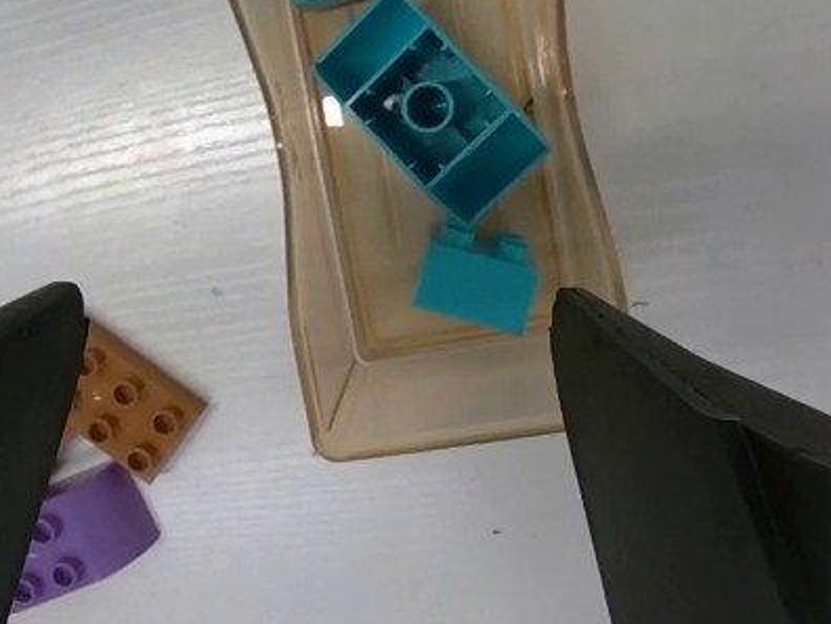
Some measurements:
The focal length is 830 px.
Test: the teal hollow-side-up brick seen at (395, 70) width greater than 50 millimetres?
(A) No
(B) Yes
A
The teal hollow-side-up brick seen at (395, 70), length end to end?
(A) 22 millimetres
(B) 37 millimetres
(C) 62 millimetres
C
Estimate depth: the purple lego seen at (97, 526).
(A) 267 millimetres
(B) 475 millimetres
A
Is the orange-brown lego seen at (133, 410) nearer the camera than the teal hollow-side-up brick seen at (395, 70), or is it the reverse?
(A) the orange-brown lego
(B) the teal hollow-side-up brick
B
